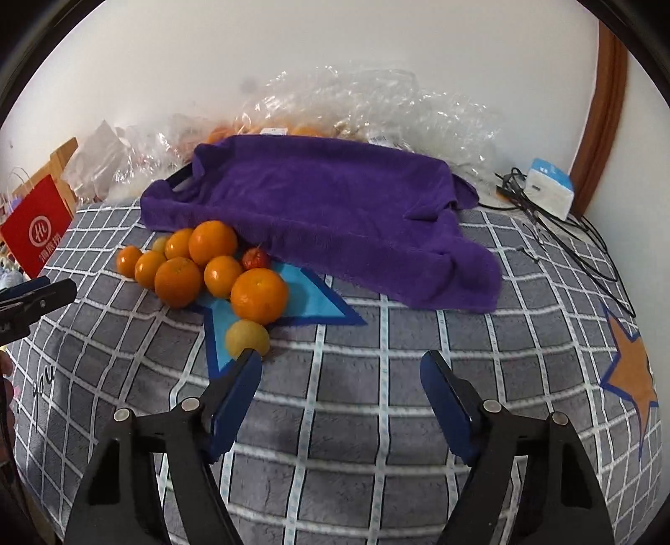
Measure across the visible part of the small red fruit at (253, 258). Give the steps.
Actual size ≈ 2.3 cm
Edges: (240, 260), (269, 256)
Apparent size = sqrt((269 - 240)^2 + (260 - 256)^2) = 29 px
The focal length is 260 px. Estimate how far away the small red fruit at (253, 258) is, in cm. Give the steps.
Distance from the camera = focal length * actual size / apparent size = 260 * 2.3 / 29 = 20.6 cm
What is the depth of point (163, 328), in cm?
16.1
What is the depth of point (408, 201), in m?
0.271
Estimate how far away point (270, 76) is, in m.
0.360
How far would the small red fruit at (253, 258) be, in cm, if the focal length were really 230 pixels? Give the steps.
Distance from the camera = focal length * actual size / apparent size = 230 * 2.3 / 29 = 18.2 cm
